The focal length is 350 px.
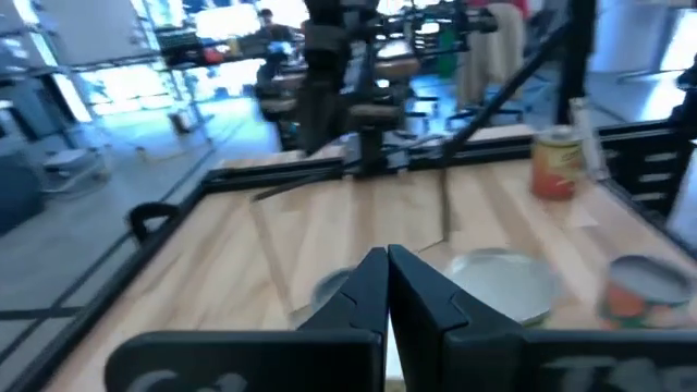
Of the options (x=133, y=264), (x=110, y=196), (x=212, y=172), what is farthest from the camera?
(x=110, y=196)

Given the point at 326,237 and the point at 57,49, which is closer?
the point at 326,237

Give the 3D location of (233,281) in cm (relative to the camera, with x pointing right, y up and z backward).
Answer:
(-16.6, -11.5, -49.3)

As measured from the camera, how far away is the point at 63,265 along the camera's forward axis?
207.4 cm

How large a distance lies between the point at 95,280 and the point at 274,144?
1.797 m

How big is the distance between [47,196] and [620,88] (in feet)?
17.158

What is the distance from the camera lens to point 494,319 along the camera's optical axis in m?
0.062

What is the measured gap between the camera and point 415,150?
0.733 meters

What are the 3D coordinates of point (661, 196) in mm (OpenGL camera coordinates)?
(615, 6, -693)

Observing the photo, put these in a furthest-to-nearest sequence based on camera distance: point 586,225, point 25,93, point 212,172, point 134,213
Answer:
point 25,93 → point 212,172 → point 134,213 → point 586,225

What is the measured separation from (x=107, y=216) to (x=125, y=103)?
1976 millimetres

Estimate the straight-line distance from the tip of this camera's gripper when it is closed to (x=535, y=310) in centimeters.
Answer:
14.7

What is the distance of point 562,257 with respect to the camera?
0.436 metres

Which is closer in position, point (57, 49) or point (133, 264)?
point (133, 264)

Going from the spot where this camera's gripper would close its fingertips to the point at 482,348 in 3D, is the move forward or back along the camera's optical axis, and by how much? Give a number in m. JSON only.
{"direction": "back", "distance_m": 0.065}

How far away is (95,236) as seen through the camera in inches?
91.39

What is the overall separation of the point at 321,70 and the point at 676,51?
4.393 m

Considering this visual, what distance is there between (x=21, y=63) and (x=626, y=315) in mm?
4593

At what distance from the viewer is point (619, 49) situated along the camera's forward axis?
11.258 ft

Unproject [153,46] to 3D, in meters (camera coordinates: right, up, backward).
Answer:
(-2.073, 1.599, -3.643)

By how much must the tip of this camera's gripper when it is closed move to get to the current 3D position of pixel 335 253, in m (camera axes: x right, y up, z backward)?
(-0.033, -0.059, -0.403)

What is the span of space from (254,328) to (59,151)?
13.885 feet

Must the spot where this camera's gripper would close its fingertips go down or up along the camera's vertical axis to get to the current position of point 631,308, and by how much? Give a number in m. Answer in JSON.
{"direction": "down", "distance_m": 0.080}

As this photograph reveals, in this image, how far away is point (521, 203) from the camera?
1.814ft

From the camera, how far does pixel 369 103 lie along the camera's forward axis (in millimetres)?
422

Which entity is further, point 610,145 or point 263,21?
point 263,21

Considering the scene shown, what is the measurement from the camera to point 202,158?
3.289m
